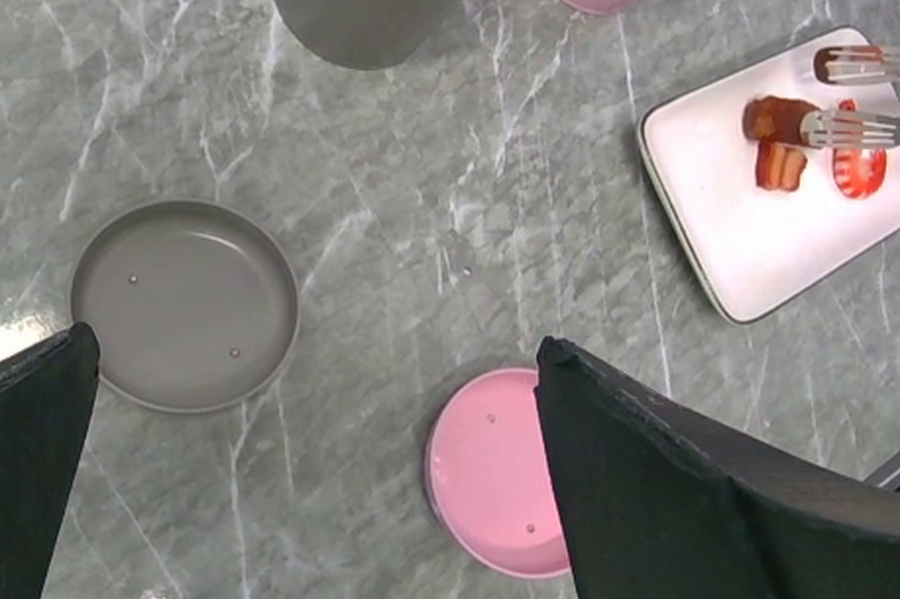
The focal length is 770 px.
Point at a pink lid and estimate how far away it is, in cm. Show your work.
Pixel: (490, 486)
Endpoints: (473, 380), (507, 573)
Apparent size = √((507 - 473)² + (573 - 380)²) = 196 px
Physical size ≈ 10.5 cm
Distance from the camera = focal length · physical size / apparent size = 770 · 10.5 / 196 = 41.2 cm
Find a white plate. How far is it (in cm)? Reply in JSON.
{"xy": [761, 246], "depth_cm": 52.9}
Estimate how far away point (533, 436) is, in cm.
44.9
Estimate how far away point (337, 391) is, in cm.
42.3
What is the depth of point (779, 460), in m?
0.088
